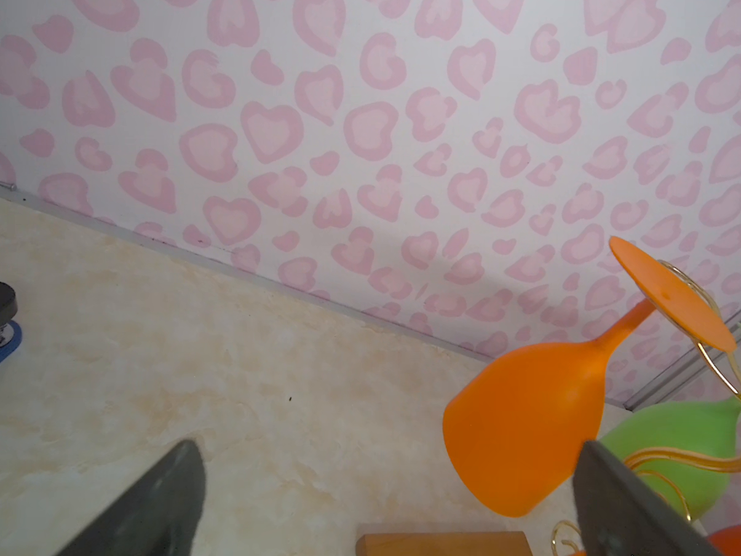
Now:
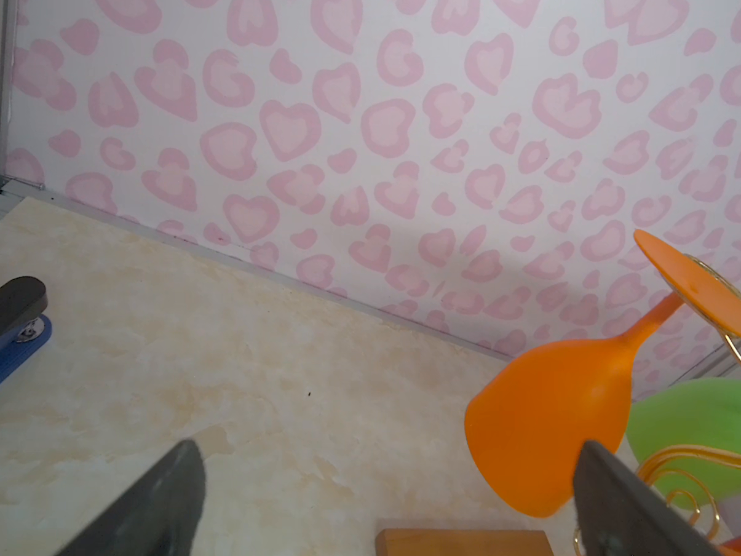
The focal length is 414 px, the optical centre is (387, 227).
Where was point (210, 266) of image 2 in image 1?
[189, 269]
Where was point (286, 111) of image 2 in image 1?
[267, 112]
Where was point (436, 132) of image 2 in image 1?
[419, 136]
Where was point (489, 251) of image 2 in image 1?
[471, 254]
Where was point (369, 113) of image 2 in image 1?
[352, 116]
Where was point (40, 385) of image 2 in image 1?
[9, 393]
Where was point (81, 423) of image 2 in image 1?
[52, 432]
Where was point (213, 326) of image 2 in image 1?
[191, 330]
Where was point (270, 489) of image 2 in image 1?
[249, 496]
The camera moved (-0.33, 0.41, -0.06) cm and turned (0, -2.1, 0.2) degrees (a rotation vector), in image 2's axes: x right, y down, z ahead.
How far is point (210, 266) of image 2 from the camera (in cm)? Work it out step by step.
In image 1: (189, 269)
Lens distortion: small
With the camera's turn undone = (189, 269) rotated by (0, 2.1, -0.2) degrees = (207, 269)
Parallax in x = 207 − 210 = -3 px, too small to triangulate
Depth ≈ 53.3 cm
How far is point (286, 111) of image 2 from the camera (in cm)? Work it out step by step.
In image 1: (267, 112)
Lens distortion: small
With the camera's turn undone = (267, 112) rotated by (0, 2.1, -0.2) degrees = (283, 114)
Parallax in x = 283 − 286 = -3 px, too small to triangulate
Depth ≈ 49.3 cm
